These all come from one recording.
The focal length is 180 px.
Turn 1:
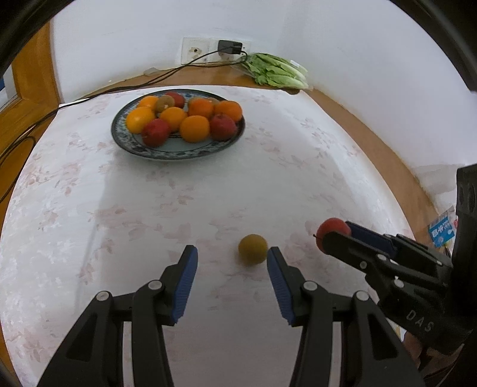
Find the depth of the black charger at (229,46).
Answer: approx. 357 mm
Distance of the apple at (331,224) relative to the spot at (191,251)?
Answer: approx. 105 mm
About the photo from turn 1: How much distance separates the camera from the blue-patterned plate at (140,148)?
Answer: approx. 178 mm
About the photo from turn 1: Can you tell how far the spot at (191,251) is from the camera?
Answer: approx. 107 mm
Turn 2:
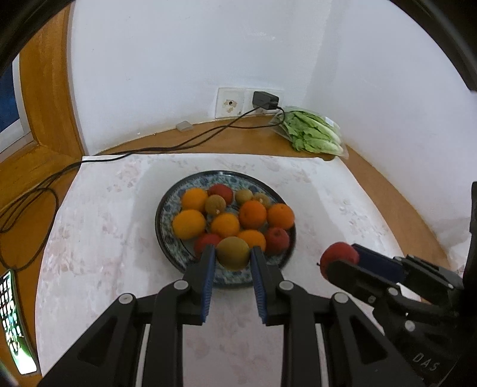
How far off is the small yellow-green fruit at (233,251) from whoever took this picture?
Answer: approx. 114 mm
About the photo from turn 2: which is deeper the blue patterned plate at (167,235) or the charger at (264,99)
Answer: the charger
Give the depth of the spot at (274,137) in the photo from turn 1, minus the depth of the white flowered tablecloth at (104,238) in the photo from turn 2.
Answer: 64 mm
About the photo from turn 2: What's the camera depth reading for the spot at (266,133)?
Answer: approx. 439 mm
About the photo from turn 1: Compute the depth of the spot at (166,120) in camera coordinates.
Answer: approx. 182 mm
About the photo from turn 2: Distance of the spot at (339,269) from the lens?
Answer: approx. 96 mm
